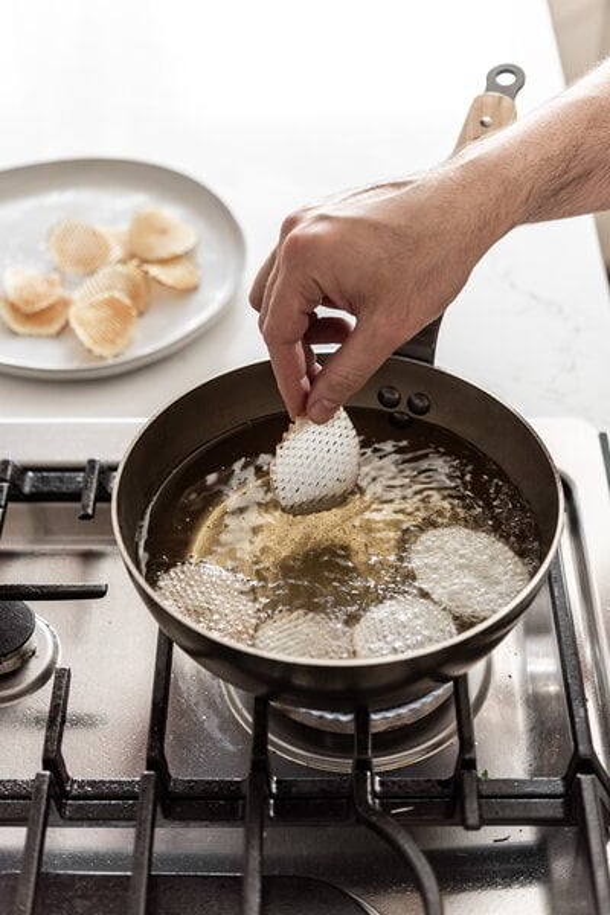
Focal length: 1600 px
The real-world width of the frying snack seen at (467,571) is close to 62 mm.
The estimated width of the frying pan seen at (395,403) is 230 mm.
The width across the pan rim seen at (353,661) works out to 214 mm.
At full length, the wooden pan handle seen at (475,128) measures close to 185 mm.
